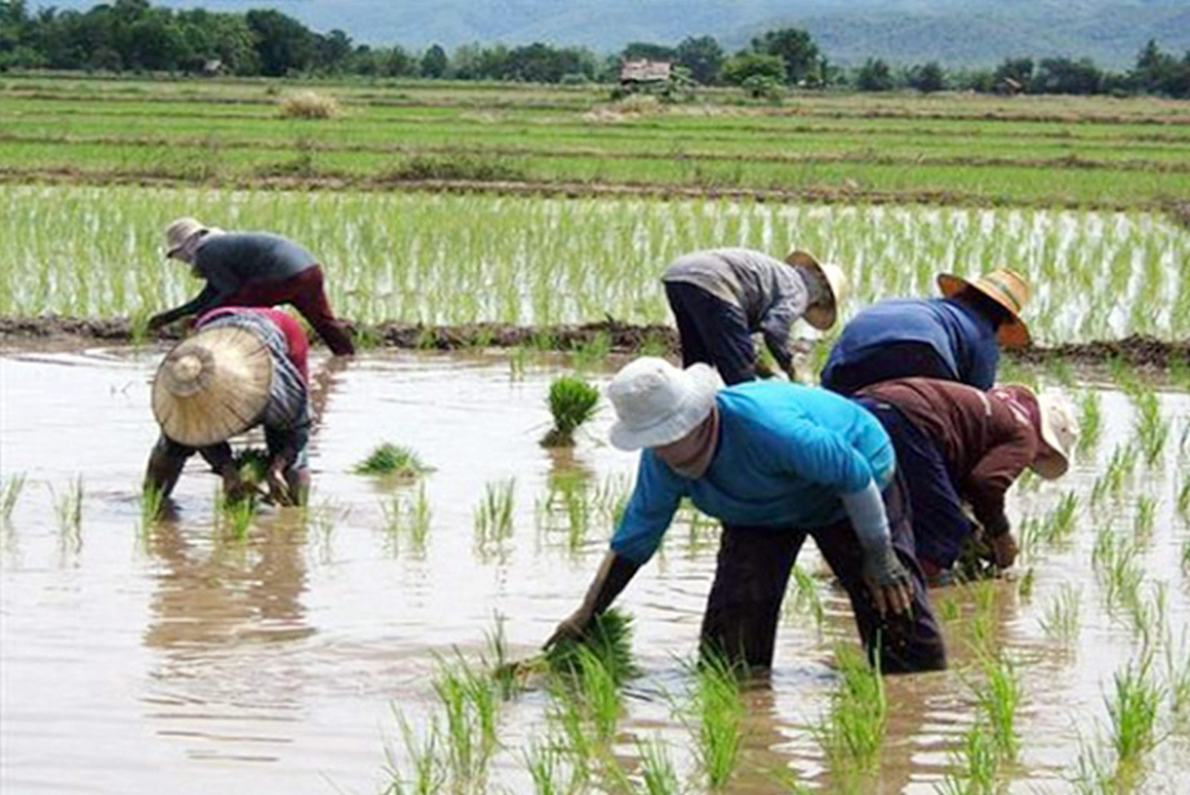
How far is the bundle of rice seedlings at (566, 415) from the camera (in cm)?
1696.9
